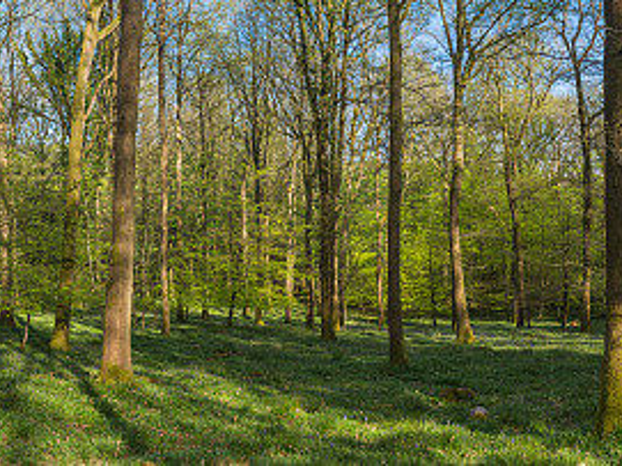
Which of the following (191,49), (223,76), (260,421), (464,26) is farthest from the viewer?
(223,76)

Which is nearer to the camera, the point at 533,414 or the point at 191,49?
the point at 533,414

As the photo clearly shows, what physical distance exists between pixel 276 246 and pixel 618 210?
27.1 m

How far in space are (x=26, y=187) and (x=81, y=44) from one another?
13.7 m

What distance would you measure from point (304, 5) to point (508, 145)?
13.9 meters

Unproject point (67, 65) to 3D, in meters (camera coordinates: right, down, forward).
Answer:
(-7.17, -4.97, 21.90)

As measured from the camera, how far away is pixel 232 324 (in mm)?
33997

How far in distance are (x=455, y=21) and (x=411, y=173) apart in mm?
26556

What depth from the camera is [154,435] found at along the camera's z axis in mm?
10719

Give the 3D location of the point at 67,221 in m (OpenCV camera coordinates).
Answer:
(-6.29, -0.30, 19.21)

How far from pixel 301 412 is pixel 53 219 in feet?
62.7

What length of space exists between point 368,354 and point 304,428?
1212 centimetres

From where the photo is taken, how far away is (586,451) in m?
9.28

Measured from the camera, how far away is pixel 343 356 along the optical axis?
2277cm

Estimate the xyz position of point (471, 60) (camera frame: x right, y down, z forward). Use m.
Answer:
(5.65, -6.01, 24.92)

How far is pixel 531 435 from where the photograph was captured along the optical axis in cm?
1075

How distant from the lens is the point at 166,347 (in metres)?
23.0

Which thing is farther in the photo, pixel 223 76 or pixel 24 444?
pixel 223 76

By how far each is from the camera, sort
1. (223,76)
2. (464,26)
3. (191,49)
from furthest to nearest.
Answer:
(223,76)
(191,49)
(464,26)

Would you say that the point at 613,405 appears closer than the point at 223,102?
Yes

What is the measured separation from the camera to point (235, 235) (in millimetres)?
37205

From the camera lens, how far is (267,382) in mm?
17091

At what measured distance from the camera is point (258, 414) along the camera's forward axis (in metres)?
12.9
